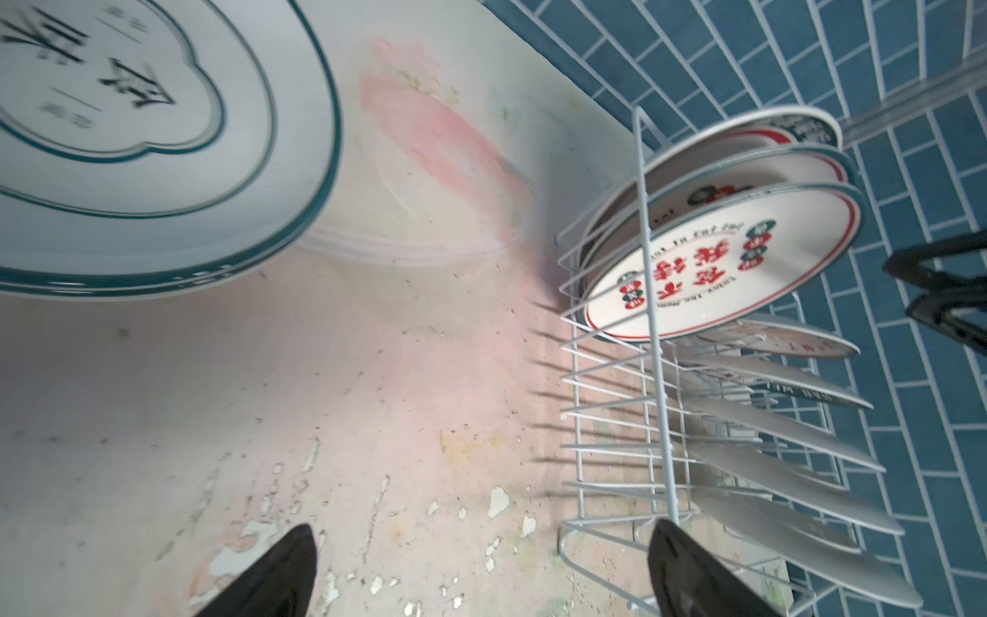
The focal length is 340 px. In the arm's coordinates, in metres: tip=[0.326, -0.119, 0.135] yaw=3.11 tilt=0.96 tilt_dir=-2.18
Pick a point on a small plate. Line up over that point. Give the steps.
Small plate: at (766, 332)
Spot straight below the gripper: (331, 494)
Gap right in the image: about 0.380 m
Gap up in the image: about 0.127 m
Image right, in the arm's axes = (cos(yaw), sin(yaw)) = (cos(3.11), sin(3.11)) = (-1.000, 0.032)
Image up, in the arm's axes = (-sin(yaw), cos(yaw)) = (-0.032, -1.000)
Move = gap right * image right + gap up * image up = 0.380 * (-1.000, 0.032) + 0.127 * (-0.032, -1.000) = (-0.384, -0.115) m
Target = tip + move = (0.326, -0.119) + (-0.384, -0.115) = (-0.058, -0.234) m
Distance to move = sqrt((-0.384)^2 + (-0.115)^2) = 0.401 m
Lined up before moving (within 0.02 m)? 0.401 >= 0.02, so no
